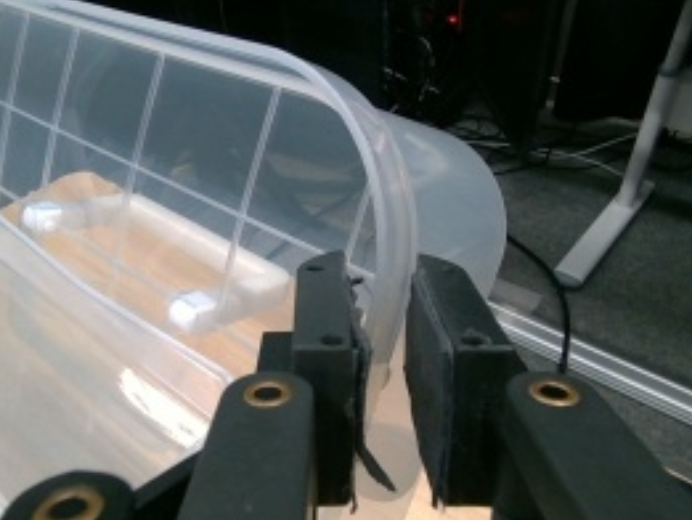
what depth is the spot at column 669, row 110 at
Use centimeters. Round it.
approx. 134 cm
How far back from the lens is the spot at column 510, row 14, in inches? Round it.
approx. 64 in
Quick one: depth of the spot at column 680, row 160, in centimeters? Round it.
approx. 170 cm
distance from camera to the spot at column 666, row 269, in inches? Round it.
approx. 54 in
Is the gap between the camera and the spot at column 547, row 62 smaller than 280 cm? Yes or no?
yes
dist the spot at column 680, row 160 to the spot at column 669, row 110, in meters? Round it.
approx. 0.43 m
